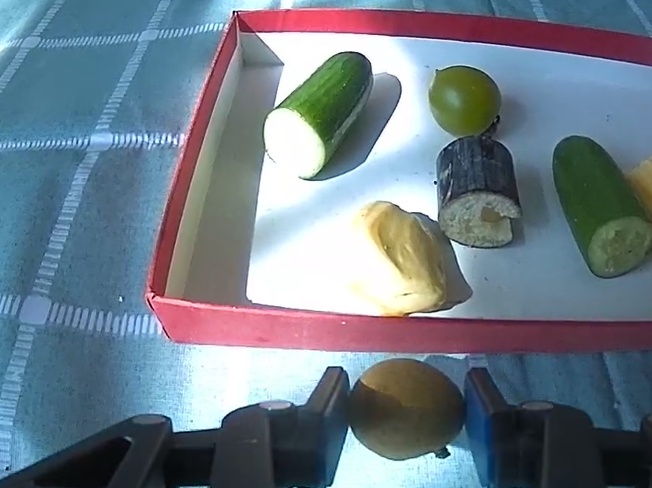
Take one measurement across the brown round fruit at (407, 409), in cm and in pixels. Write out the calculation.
Physical size ≈ 2.6 cm
Endpoints: (407, 359), (407, 459)
Size in pixels = 459 - 359 = 100 px
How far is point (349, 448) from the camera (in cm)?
19.2
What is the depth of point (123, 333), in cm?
20.5
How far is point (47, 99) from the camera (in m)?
0.284
